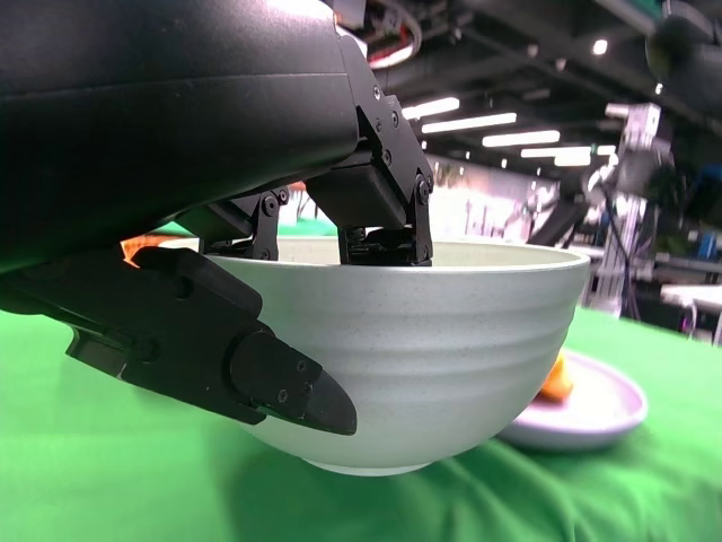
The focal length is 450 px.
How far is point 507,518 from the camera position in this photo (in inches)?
8.36

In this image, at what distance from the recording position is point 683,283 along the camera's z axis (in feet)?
9.486

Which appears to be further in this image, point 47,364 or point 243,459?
point 47,364

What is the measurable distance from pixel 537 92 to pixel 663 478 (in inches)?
244.54

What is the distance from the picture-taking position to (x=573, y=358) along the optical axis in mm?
403

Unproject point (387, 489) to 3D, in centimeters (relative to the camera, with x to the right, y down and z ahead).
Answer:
(1.0, 11.4, 23.0)

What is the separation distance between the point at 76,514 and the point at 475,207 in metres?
5.937

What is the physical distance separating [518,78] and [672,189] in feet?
19.765

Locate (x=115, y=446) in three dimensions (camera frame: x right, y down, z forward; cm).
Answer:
(-14.1, 9.7, 24.3)

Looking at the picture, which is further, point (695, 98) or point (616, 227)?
point (616, 227)

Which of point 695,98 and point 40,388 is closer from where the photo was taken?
point 695,98

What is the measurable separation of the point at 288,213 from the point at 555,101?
5628 millimetres

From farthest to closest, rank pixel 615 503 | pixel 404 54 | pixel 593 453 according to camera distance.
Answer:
pixel 404 54
pixel 593 453
pixel 615 503

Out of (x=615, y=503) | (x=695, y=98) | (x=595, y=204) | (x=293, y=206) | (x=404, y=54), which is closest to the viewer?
(x=695, y=98)

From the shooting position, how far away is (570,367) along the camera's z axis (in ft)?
1.315

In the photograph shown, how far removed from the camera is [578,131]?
5.584 metres

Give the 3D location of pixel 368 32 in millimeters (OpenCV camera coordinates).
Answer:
(0, -2729, 4991)

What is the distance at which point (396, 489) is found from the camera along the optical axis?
0.758ft

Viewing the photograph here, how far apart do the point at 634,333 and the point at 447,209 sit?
17.548 ft

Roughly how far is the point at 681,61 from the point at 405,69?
19.714 feet

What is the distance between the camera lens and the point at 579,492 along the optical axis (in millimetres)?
235

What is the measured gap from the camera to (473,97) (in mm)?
5743

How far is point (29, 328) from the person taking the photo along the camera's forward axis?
0.408 meters
